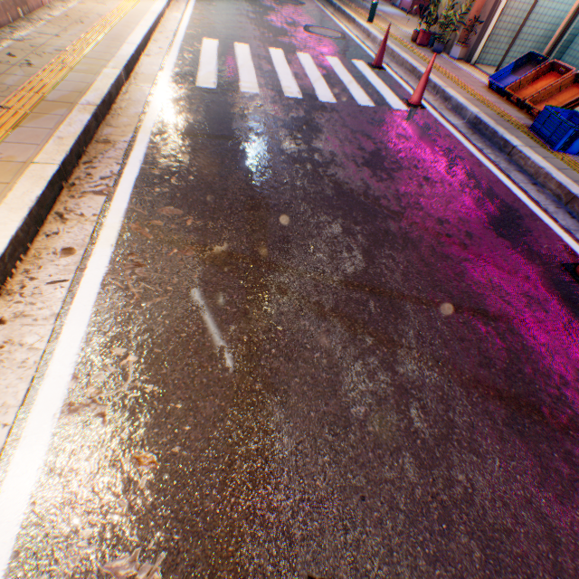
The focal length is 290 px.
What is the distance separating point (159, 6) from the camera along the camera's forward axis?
740 centimetres

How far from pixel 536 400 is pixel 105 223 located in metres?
3.82

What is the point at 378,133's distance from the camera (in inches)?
191

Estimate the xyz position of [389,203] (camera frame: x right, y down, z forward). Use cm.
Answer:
(122, -106, 354)

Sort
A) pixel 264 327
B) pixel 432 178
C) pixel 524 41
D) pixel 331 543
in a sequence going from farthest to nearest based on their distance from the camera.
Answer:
pixel 524 41 → pixel 432 178 → pixel 264 327 → pixel 331 543

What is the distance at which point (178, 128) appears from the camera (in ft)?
13.0

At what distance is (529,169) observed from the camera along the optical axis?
15.0ft

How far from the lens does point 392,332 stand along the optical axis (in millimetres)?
2340

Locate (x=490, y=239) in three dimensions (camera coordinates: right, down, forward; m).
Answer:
(2.34, -0.58, 3.37)

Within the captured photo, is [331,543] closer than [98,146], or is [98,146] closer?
[331,543]

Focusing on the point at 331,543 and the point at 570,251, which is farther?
the point at 570,251

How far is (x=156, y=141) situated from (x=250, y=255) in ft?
7.49

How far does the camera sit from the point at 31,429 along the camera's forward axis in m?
1.59

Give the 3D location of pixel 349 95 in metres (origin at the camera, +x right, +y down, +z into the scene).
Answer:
(1.22, -3.92, 5.86)

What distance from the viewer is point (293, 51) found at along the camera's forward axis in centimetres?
739

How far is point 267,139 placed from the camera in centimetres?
413

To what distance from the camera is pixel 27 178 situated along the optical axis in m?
2.55

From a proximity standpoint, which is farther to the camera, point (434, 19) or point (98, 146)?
point (434, 19)

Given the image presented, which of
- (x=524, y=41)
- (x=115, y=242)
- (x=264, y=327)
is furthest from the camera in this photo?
(x=524, y=41)

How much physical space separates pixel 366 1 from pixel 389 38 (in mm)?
8746

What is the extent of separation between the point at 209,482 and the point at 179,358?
762mm

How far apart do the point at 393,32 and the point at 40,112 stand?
11726 millimetres

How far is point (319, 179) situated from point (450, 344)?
2432mm
